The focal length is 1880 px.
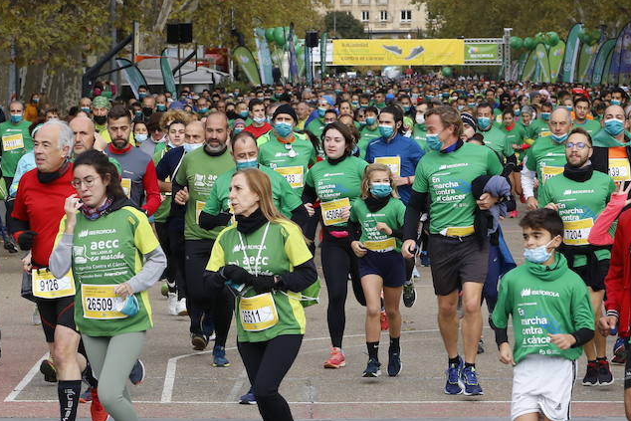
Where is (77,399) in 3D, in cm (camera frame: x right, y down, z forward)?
(-127, 101, 1003)

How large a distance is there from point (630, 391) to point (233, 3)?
164ft

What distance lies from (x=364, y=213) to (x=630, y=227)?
14.8 feet

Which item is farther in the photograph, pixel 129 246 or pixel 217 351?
pixel 217 351

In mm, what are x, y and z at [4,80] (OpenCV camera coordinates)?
(-7209, -3021, 43506)

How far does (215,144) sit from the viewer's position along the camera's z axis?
14.1 metres

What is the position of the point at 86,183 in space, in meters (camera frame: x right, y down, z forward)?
(-1.12, -0.13, 9.18)

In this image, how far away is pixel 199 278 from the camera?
46.2 ft

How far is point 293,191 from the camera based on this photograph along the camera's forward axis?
13585 millimetres

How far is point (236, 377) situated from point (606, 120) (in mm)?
3401

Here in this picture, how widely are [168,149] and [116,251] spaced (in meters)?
7.34

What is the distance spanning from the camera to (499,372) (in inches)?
522

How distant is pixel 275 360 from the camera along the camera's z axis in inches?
356

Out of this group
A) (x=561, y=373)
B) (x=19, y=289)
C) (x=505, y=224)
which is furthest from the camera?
(x=505, y=224)

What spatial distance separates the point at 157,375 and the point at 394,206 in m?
2.03

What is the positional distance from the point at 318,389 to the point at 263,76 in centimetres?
5417

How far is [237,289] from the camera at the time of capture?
9.19 m

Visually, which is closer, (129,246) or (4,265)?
(129,246)

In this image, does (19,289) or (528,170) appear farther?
(19,289)

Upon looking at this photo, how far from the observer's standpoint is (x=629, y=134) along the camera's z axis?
46.3 feet

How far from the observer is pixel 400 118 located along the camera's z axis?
1561 cm

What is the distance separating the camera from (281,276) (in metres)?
9.08

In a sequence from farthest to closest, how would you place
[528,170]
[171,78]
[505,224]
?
[171,78]
[505,224]
[528,170]
